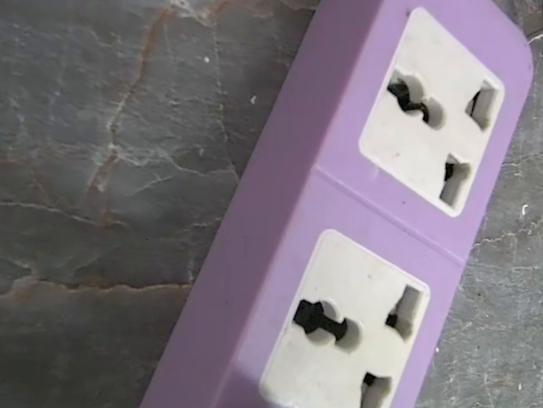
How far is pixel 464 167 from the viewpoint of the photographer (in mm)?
119

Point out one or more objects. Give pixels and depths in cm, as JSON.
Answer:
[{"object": "purple strip", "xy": [321, 122], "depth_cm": 10.4}]

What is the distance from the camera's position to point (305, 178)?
101 mm

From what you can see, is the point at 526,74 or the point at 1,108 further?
the point at 526,74

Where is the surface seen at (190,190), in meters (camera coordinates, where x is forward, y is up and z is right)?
(0.120, 0.003, -0.019)

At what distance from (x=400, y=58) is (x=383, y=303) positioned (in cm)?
5.0

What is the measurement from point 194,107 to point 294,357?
58 mm

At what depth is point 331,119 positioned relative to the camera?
4.03 inches

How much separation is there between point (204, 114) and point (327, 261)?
4.5 centimetres

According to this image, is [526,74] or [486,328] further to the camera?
[486,328]

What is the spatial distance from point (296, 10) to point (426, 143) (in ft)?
0.157

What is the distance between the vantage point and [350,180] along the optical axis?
4.09 inches

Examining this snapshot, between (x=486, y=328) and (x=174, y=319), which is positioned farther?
(x=486, y=328)

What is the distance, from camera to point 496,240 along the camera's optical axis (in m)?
0.171

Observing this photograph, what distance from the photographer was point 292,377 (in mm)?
101

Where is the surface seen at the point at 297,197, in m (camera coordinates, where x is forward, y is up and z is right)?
(0.100, 0.001, 0.005)

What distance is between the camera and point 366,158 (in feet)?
0.346

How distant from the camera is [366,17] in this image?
4.23 inches
